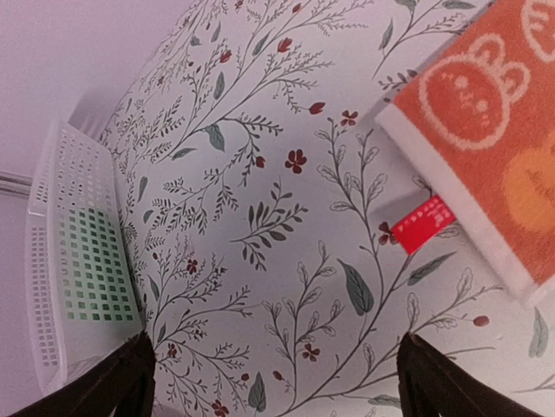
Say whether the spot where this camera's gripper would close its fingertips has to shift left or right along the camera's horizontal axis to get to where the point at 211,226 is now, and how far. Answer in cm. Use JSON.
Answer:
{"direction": "left", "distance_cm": 5.2}

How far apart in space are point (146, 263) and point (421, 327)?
0.269m

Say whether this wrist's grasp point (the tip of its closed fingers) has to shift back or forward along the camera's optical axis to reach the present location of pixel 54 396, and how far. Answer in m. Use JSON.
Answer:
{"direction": "back", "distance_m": 0.045}

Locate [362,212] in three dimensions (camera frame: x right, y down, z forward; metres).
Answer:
(0.050, 0.004, 0.163)

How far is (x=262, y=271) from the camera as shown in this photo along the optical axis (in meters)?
0.199

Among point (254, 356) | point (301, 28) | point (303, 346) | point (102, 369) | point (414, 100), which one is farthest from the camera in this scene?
point (301, 28)

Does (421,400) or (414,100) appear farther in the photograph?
(414,100)

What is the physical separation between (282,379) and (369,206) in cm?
12.7

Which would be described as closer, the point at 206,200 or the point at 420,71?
the point at 420,71

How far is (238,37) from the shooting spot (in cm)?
26.1

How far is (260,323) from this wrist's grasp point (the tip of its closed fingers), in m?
0.105

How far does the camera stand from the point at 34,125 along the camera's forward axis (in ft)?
1.202

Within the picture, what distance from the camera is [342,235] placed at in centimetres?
16.9

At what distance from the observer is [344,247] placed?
0.167 metres

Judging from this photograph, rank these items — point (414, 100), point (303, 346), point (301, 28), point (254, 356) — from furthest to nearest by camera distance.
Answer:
point (301, 28) → point (254, 356) → point (303, 346) → point (414, 100)

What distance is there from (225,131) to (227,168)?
3.5cm

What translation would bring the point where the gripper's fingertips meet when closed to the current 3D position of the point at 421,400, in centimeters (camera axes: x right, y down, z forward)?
(4.8, 1.3, -1.8)

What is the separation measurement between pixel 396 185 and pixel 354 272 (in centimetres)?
5.4

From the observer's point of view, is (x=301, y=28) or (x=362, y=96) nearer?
(x=362, y=96)

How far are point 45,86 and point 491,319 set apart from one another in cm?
55.5

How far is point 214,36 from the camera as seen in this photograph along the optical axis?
0.287 metres

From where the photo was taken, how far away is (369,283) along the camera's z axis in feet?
0.505

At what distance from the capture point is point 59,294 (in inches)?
7.89

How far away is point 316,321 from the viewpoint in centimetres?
16.9

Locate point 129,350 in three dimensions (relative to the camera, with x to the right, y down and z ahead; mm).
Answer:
(-45, 45, 77)

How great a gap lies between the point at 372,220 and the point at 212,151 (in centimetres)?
15.3

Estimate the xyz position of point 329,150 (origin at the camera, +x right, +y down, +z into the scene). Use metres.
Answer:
(0.034, -0.034, 0.182)
